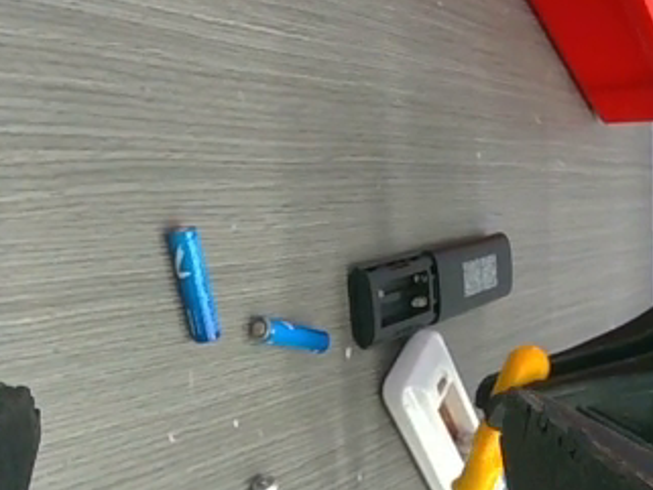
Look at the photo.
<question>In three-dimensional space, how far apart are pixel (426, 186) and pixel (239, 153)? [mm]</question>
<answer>147 mm.</answer>
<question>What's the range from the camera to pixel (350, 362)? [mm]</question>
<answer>377 mm.</answer>
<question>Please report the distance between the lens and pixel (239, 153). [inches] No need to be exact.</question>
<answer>13 in.</answer>
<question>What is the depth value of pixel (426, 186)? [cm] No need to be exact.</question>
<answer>44 cm.</answer>
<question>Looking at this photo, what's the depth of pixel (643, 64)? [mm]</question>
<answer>556 mm.</answer>
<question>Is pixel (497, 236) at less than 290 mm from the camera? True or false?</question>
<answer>False.</answer>
